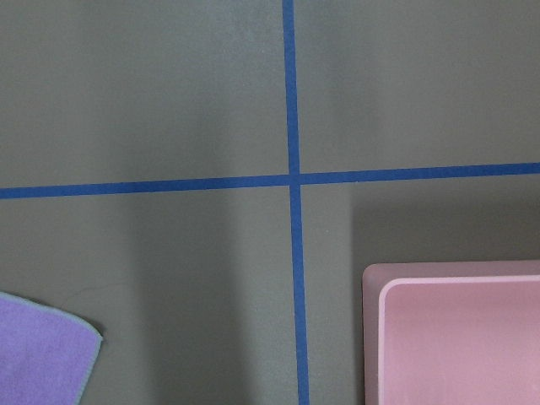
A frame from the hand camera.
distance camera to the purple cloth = 368 millimeters.
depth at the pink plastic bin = 353 millimeters.
